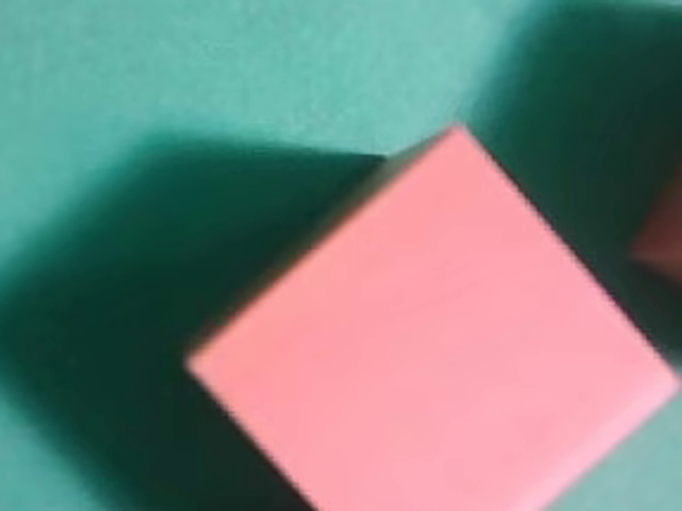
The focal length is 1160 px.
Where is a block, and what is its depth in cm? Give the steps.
Location: (433, 369)
Edges: (297, 486), (565, 247)
Size in the image = √((565 - 297)² + (486 - 247)²) = 359 px
Physical size ≈ 3.0 cm
Distance = focal length · physical size / size in the image = 1160 · 3.0 / 359 = 9.7 cm
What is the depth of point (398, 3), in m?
0.13
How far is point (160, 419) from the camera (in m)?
0.12
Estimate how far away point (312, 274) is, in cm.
9.6
